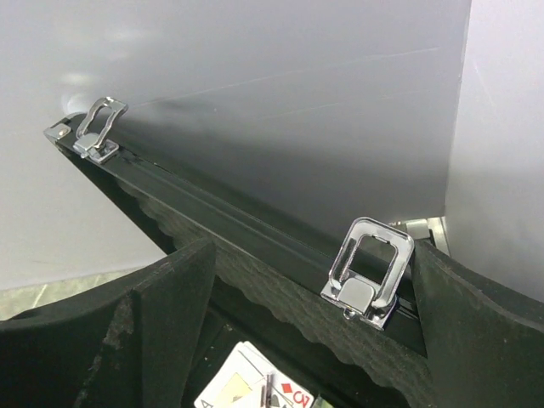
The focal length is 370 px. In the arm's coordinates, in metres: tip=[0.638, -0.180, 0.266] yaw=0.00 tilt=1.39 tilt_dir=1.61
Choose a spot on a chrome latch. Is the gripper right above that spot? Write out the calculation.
Chrome latch: at (364, 297)
Spot straight below the gripper: (318, 259)
Error right in the image ≈ 0.020 m
Error up in the image ≈ -0.020 m
Image right, in the arm's axes = (cos(yaw), sin(yaw)) = (cos(0.00), sin(0.00)) = (1.000, 0.000)
Image up, in the arm's axes = (-sin(yaw), cos(yaw)) = (0.000, 1.000)
Move = error right × image right + error up × image up = 0.020 × (1.000, 0.000) + (-0.020) × (0.000, 1.000) = (0.020, -0.020) m
Goal = tip + move = (0.638, -0.180) + (0.020, -0.020) = (0.658, -0.200) m
Distance to move = √(0.020² + (-0.020)²) = 0.028 m
Lined up (within 0.02 m)? 0.028 ≥ 0.02, so no
